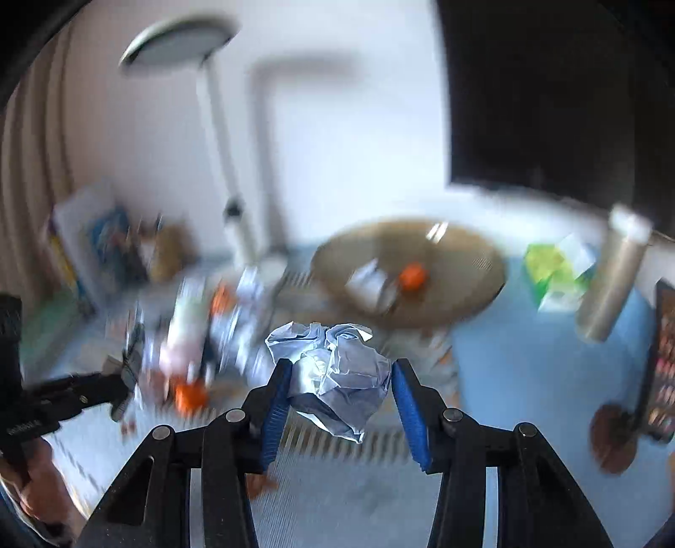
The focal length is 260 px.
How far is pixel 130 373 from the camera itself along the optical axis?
142mm

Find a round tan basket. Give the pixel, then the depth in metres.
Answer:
(455,261), 0.383 metres

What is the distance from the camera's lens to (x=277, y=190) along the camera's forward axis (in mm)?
457

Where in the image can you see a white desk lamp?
(185,42)

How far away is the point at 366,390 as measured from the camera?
105mm

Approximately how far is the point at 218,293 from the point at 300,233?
20.8cm

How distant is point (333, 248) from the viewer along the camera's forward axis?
16.11 inches

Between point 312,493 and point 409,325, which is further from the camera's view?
point 409,325

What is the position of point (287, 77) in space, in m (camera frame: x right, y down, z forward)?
(-0.089, -0.375, 0.323)

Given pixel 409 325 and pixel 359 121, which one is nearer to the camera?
pixel 409 325

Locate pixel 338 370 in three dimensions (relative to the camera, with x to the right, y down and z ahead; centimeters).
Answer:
(0.0, 3.0, 10.2)

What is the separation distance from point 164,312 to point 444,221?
22.11 inches

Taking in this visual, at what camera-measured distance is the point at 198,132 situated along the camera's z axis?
0.388 m

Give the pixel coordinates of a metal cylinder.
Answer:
(611,278)

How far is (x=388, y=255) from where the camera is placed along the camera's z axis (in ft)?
1.467

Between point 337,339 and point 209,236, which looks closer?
point 337,339

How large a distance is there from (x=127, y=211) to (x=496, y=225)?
89.6 cm

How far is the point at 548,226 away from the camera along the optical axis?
1.318 ft

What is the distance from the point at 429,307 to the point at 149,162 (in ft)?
2.167

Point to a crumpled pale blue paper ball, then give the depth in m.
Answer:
(337,371), 0.101 m

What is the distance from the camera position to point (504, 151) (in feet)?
0.882
